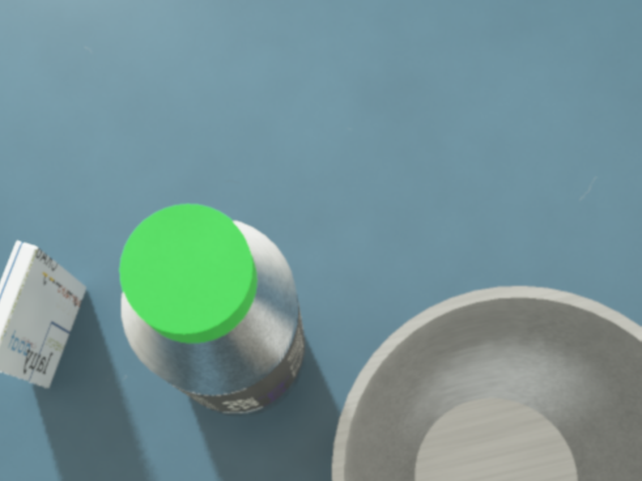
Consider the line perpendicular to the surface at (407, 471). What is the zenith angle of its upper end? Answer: 42°.
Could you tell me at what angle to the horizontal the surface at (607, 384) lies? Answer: 58°.
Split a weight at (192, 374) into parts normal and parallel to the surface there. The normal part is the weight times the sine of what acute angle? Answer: 24°.
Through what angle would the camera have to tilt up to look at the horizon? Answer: 74°.
